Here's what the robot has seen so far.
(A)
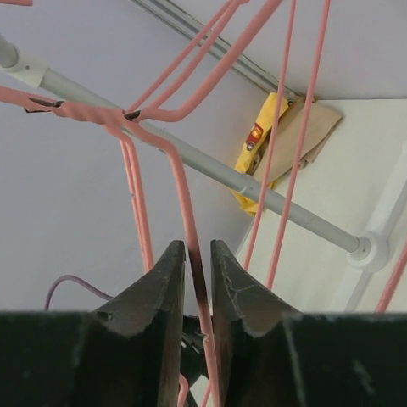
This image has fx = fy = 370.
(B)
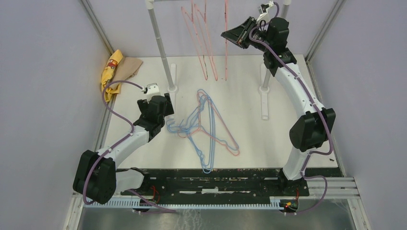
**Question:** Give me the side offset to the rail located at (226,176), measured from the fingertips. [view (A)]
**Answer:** right by 0.031 meters

